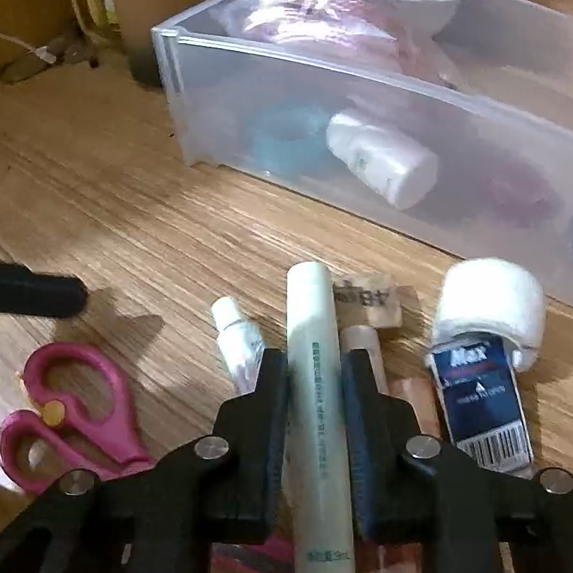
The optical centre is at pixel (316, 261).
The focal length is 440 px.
- camera frame is x right, y down, z forward. where is the pink packet, in millimeters?
= (3, -84, 139)
- Compute the position of the white bottle relative to the camera in millimeters. Axis convention: x right, y down, z forward.
= (27, -37, 160)
- Roughly where is the white roll relative to the camera, in millimeters? Use x right, y down, z forward for the axes and give x, y, z.
= (54, 16, 123)
